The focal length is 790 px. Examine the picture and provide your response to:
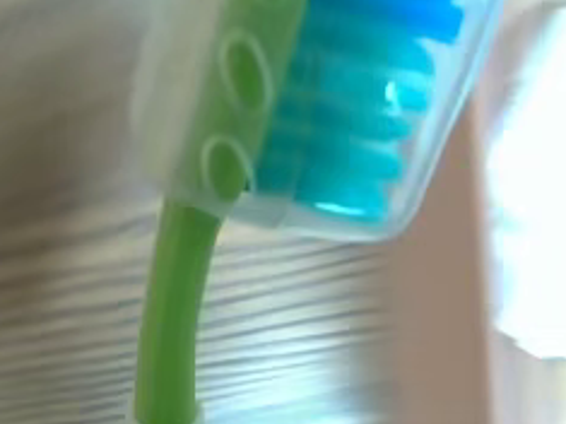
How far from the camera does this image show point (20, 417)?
9.34 inches

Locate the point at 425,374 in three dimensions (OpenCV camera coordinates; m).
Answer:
(0.045, 0.052, 0.256)

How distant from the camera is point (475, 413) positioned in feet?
0.859

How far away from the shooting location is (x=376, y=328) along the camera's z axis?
25.0cm

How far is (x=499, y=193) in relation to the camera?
0.800 feet

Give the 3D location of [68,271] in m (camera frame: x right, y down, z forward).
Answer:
(-0.065, 0.018, 0.230)

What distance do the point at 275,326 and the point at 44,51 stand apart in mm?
108

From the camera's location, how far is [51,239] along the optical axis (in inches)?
8.94

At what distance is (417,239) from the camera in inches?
9.66

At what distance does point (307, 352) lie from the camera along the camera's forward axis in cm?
24.9

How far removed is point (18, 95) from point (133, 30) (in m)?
0.038

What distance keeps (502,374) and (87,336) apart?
133mm

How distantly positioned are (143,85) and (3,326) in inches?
3.32

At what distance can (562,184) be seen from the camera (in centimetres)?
24.0

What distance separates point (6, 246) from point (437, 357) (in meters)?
0.139

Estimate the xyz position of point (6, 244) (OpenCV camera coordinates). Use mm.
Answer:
(-82, 10, 225)

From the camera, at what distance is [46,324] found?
0.762ft

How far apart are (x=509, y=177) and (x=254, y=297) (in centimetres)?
8.5
